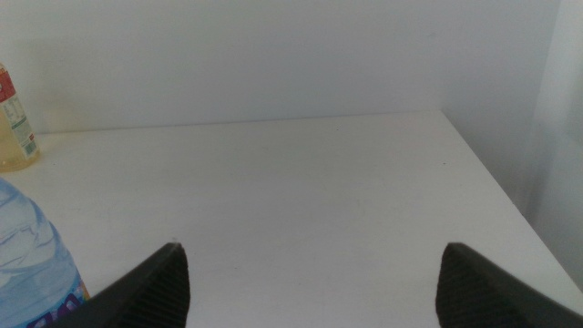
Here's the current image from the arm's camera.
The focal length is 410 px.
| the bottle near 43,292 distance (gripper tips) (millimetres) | 192 |
